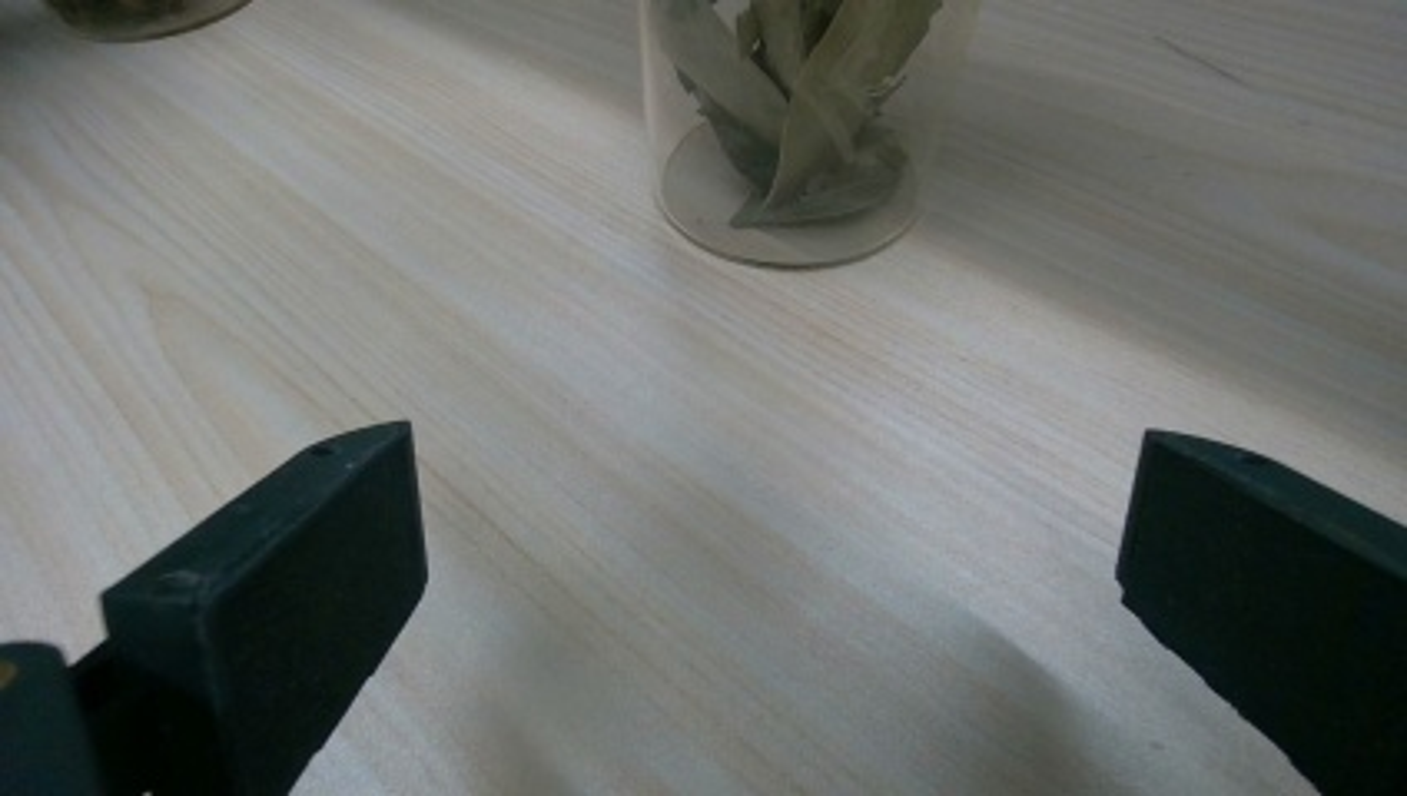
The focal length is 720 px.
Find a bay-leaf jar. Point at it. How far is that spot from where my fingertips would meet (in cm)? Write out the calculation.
Where the fingertips would meet: pixel (759, 439), depth ≈ 11.2 cm
Bay-leaf jar: pixel (798, 87), depth ≈ 13.2 cm
Ahead = object depth - fingertip depth = 13.2 - 11.2 = 2.0 cm
Right of the fingertips ≈ 0.9 cm
Down from the fingertips ≈ -6.3 cm
Total distance = √(ahead² + right² + down²) = √(2.0² + 0.9² + (-6.3)²) = 6.7 cm
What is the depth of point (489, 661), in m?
0.110
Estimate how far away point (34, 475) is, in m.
0.132
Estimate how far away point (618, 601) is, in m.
0.115
